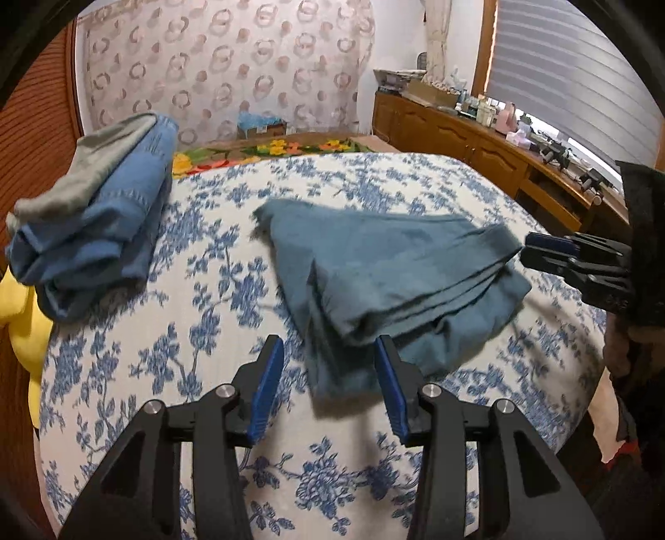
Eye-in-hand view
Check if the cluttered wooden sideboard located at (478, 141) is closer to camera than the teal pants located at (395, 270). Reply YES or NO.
NO.
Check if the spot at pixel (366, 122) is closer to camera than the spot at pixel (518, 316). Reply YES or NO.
NO.
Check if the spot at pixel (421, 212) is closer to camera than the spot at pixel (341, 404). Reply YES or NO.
NO.
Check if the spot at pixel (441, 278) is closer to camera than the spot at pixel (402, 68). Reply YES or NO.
YES.
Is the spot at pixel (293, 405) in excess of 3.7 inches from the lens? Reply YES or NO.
YES.
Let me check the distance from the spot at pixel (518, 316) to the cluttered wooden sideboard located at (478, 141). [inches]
56.3
